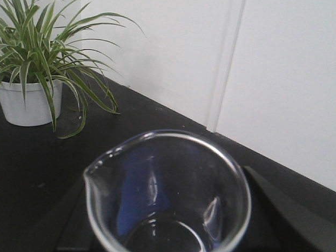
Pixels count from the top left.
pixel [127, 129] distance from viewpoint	0.787 m
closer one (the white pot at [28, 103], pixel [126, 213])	pixel [126, 213]
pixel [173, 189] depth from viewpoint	0.124 m
